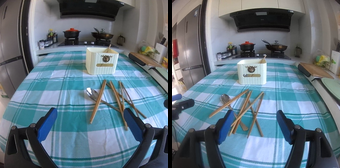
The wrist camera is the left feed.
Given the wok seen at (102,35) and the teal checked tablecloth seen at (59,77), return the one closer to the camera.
The teal checked tablecloth is closest.
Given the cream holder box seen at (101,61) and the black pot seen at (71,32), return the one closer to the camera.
The cream holder box is closest.
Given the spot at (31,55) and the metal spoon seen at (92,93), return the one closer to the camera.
The metal spoon seen at (92,93) is closest.
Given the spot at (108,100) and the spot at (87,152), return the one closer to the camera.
The spot at (87,152) is closest.
